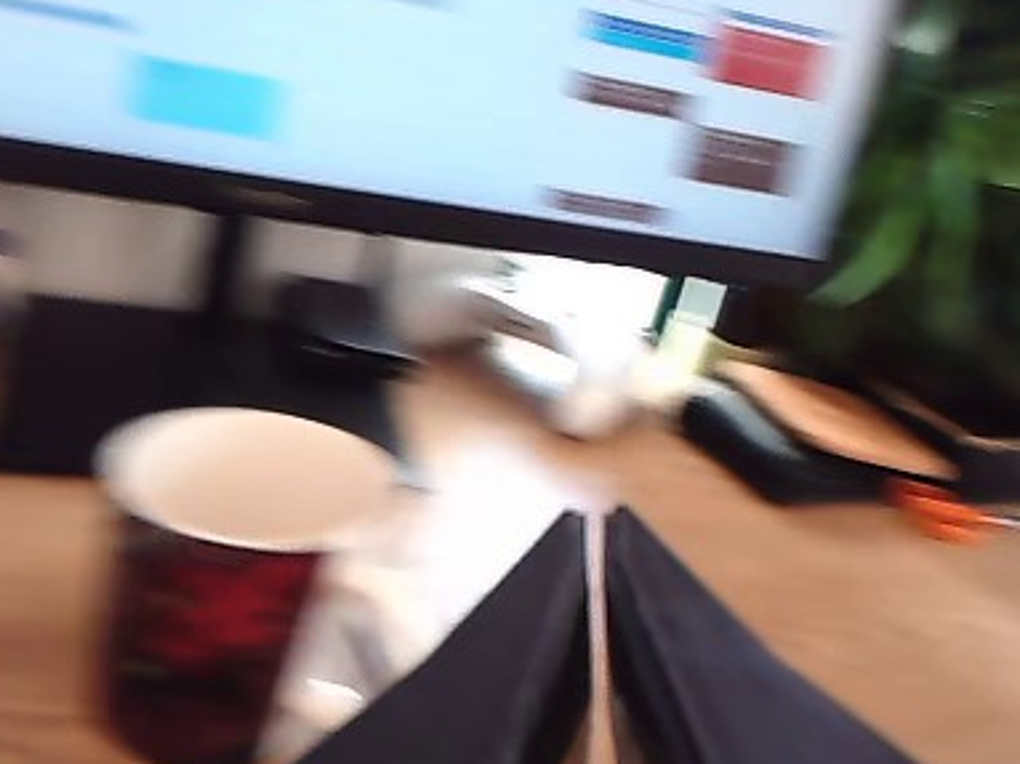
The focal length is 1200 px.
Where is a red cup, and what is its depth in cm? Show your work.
Location: (235, 501)
Edge pixels: (246, 411), (246, 762)
Size in pixels = 762 - 411 = 351 px
Actual size ≈ 10.7 cm
Distance = focal length * actual size / size in pixels = 1200 * 10.7 / 351 = 36.6 cm
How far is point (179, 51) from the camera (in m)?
0.511
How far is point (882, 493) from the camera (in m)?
0.698
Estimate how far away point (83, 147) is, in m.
0.513
